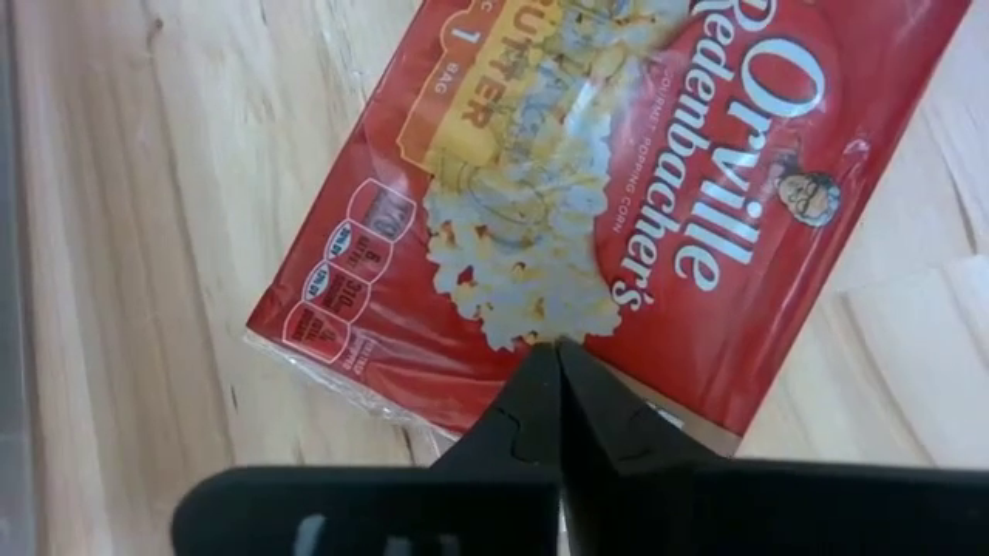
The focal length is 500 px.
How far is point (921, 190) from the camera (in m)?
0.12
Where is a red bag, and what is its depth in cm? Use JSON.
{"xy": [615, 155], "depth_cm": 11.4}
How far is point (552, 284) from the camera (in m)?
0.11
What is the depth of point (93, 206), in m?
0.13
